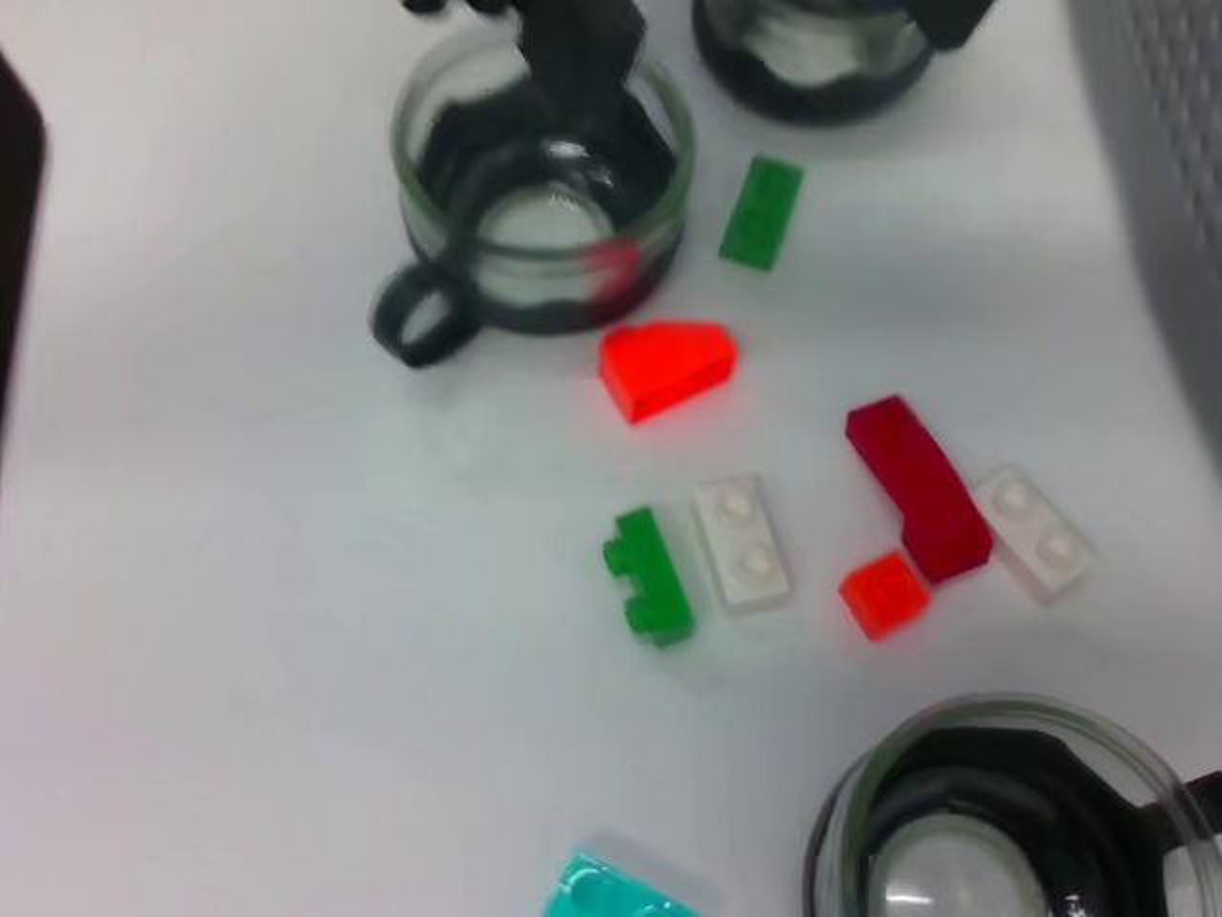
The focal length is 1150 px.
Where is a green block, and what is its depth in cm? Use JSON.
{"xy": [753, 237], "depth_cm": 32.6}
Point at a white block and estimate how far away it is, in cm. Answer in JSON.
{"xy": [1045, 553], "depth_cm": 28.8}
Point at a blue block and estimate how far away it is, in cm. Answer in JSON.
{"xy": [592, 889], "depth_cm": 25.1}
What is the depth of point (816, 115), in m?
0.343
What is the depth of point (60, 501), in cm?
29.2
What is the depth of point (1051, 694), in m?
0.282
